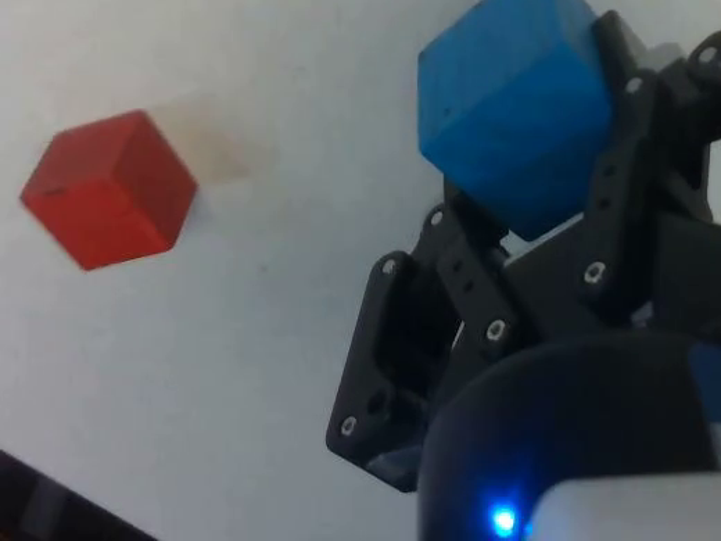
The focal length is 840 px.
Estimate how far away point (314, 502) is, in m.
0.656
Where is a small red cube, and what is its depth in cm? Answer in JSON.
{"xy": [111, 190], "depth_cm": 37.1}
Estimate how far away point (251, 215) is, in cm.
44.9
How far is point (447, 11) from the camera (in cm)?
36.2
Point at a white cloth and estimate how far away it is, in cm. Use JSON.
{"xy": [279, 0], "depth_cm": 36.2}
